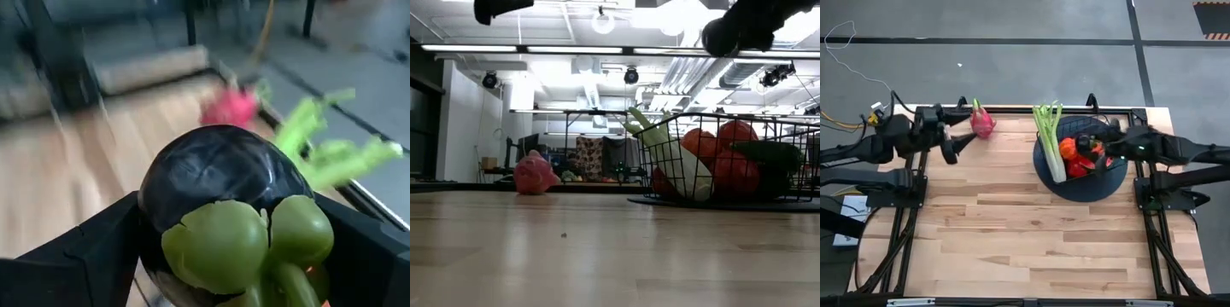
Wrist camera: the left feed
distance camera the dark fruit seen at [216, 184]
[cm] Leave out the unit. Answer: 8
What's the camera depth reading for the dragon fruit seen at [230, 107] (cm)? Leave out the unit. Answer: 51
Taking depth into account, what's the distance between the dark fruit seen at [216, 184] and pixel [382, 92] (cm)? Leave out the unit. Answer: 268
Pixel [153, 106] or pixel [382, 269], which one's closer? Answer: pixel [382, 269]
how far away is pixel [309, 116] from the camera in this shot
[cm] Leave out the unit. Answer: 30
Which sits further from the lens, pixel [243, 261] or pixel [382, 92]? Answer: pixel [382, 92]
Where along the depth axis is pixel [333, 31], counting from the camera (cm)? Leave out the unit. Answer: 326
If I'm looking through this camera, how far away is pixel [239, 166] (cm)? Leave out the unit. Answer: 8
